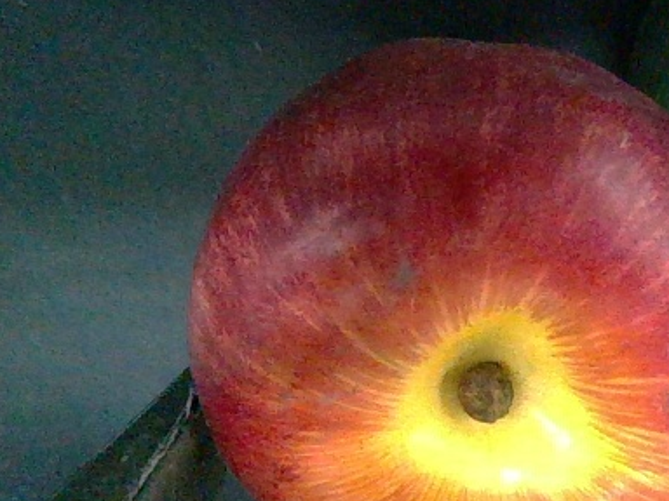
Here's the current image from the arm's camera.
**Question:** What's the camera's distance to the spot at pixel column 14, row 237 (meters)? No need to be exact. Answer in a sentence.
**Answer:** The spot at pixel column 14, row 237 has a depth from the camera of 0.23 m.

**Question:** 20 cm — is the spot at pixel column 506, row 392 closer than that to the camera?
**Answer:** Yes

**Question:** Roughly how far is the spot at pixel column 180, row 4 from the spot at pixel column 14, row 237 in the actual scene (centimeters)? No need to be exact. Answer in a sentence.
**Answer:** The spot at pixel column 14, row 237 lies at a distance from the spot at pixel column 180, row 4 of about 9 cm.

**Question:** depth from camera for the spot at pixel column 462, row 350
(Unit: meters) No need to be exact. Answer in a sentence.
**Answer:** The spot at pixel column 462, row 350 sits 0.07 m from the camera.

